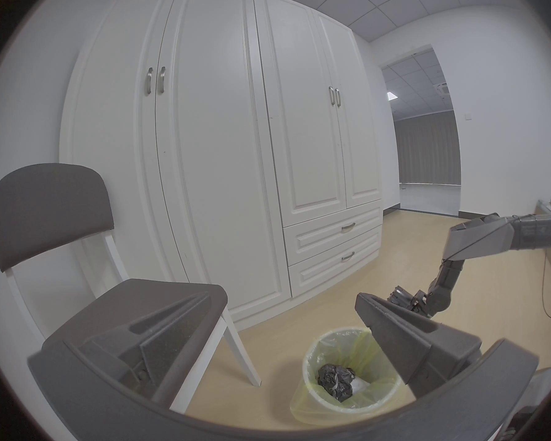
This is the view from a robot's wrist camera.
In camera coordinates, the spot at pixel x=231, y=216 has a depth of 55.8 centimetres.
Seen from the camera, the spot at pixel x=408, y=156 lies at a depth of 473.2 centimetres.
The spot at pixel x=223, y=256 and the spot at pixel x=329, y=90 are 92.4 centimetres apart.
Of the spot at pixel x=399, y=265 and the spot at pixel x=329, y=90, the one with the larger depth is the spot at pixel x=399, y=265.
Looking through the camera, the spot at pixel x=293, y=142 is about 61.5 centimetres away.
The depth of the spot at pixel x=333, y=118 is 68.7 centimetres.
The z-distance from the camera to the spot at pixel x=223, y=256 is 57.0 centimetres.
